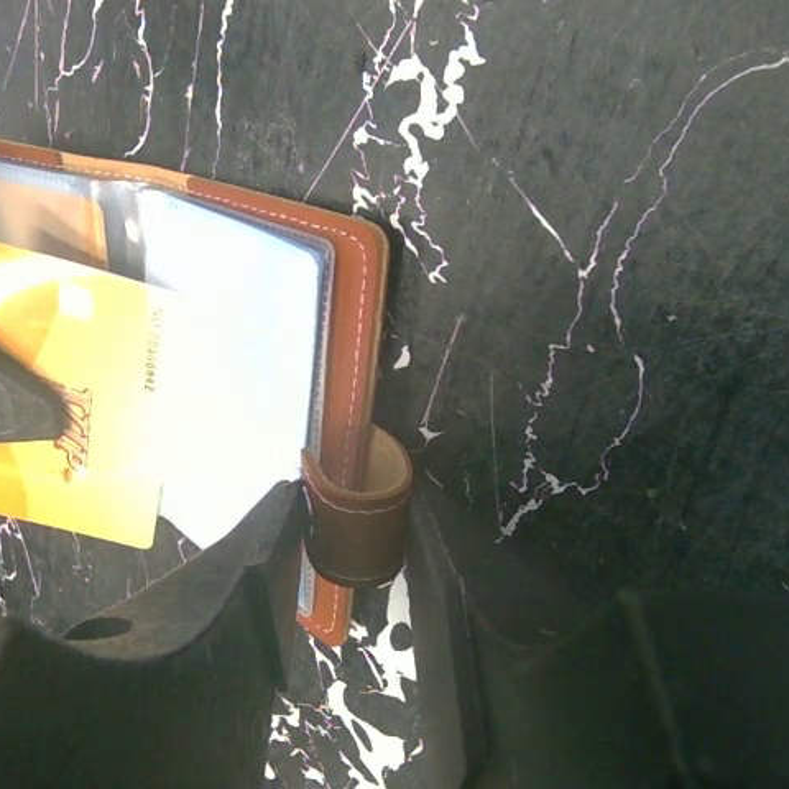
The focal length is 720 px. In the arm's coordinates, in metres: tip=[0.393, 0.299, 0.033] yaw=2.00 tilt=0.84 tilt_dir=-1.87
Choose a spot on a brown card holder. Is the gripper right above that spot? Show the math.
Brown card holder: at (359, 467)
Where the gripper would land: (325, 486)
Error right in the image ~ 0.007 m
Error up in the image ~ 0.007 m
Image right, in the arm's axes = (cos(yaw), sin(yaw)) = (cos(2.00), sin(2.00)) = (-0.416, 0.909)
Image up, in the arm's axes = (-sin(yaw), cos(yaw)) = (-0.909, -0.416)
Move = error right * image right + error up * image up = 0.007 * (-0.416, 0.909) + 0.007 * (-0.909, -0.416) = (-0.009, 0.003) m
Target = tip + move = (0.393, 0.299) + (-0.009, 0.003) = (0.384, 0.302) m
Length of the move = sqrt((-0.009)**2 + 0.003**2) = 0.009 m
Lined up (within 0.02 m)? 0.009 < 0.02, so yes
